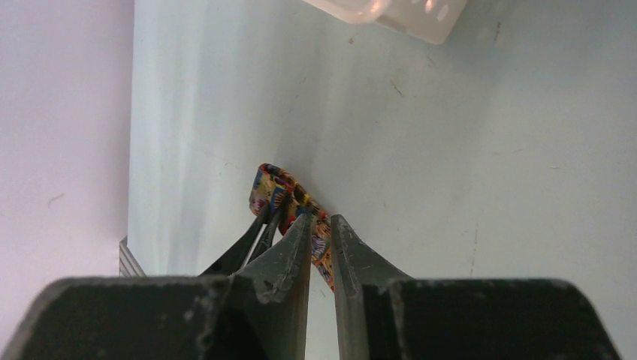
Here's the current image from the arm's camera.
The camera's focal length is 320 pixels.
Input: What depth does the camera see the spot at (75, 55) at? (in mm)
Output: About 570 millimetres.
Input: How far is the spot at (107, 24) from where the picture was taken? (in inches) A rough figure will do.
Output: About 23 inches.
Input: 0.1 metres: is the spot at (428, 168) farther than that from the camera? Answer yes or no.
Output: Yes.
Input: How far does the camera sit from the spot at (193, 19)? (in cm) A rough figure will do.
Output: About 42 centimetres.
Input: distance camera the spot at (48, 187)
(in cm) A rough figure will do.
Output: About 61 centimetres.
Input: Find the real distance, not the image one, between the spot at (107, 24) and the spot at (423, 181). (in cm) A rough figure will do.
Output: About 66 centimetres.
